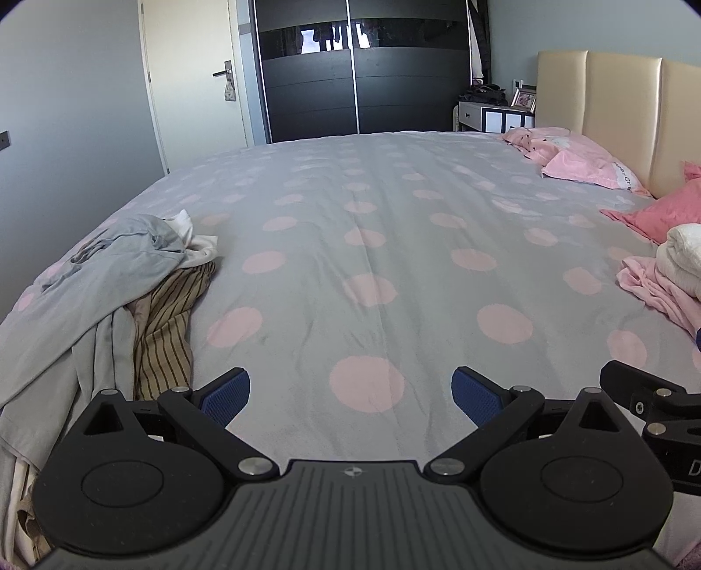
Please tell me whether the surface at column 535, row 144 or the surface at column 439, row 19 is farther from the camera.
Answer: surface at column 439, row 19
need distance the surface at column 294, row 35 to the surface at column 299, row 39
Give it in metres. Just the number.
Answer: 0.05
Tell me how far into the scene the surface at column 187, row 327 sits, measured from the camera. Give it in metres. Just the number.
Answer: 0.39
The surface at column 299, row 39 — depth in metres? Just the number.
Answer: 1.89
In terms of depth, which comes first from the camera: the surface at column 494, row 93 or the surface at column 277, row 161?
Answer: surface at column 277, row 161
